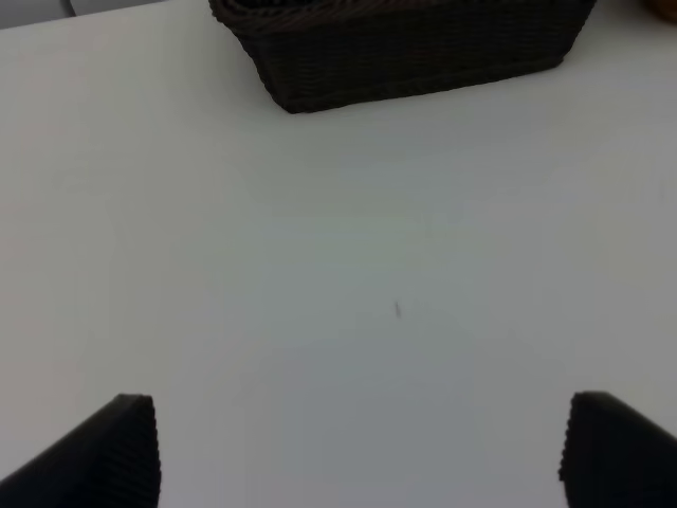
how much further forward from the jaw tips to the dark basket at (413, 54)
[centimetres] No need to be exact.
39 cm

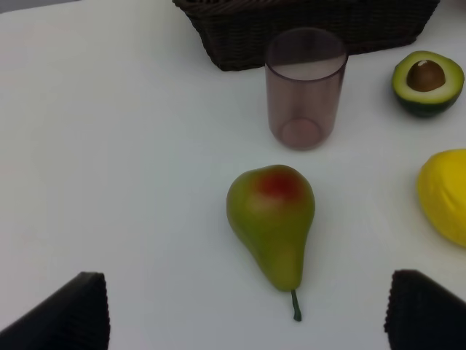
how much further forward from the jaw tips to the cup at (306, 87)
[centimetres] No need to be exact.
25 cm

